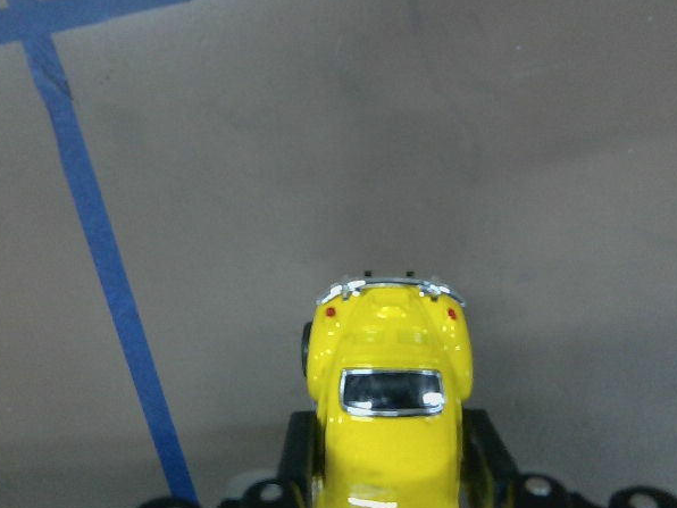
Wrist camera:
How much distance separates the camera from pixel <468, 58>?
18.5 centimeters

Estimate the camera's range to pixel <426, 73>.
18.6 centimeters

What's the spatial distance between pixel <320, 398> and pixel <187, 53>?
12.6 centimeters

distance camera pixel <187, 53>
18.5 centimeters

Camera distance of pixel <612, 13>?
18.0 centimeters

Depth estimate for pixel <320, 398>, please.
14.3 centimeters

